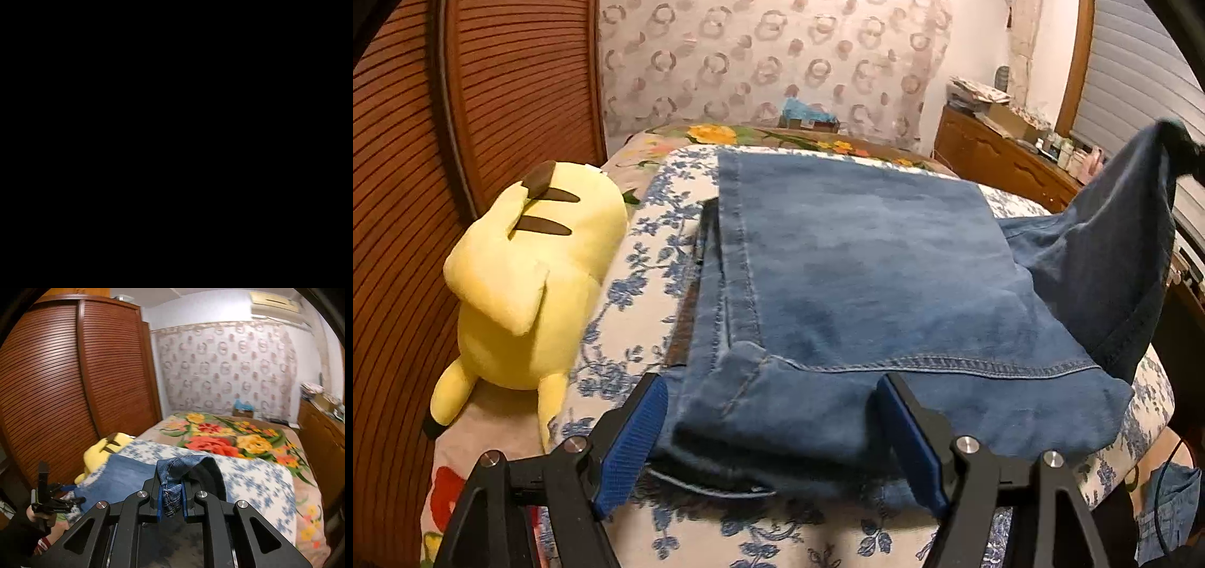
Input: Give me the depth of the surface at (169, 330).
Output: 6 ft
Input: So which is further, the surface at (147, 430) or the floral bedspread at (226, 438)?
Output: the surface at (147, 430)
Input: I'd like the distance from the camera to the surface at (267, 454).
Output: 3 ft
